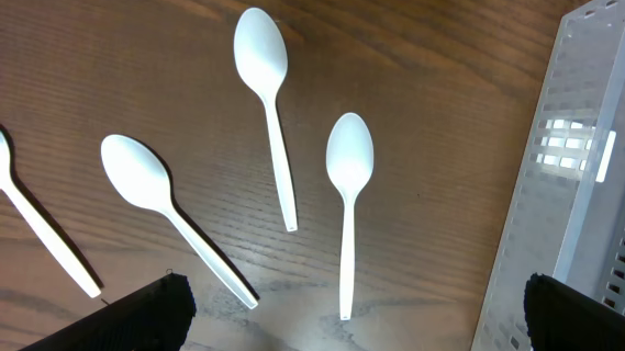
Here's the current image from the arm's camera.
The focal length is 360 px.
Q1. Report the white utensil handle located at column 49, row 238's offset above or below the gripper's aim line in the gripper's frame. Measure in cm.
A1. down by 8.9 cm

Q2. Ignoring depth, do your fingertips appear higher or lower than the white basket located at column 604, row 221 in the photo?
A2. lower

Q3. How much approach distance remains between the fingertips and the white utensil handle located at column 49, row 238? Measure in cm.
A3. about 14.0 cm

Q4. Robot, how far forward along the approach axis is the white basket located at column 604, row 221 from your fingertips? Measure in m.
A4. about 0.192 m

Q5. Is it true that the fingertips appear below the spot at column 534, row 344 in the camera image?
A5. no

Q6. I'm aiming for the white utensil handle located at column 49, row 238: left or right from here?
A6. left

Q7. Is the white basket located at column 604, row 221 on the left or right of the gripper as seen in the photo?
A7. right

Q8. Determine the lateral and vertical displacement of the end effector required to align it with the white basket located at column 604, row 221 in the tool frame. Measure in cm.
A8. right by 22.4 cm, down by 10.8 cm

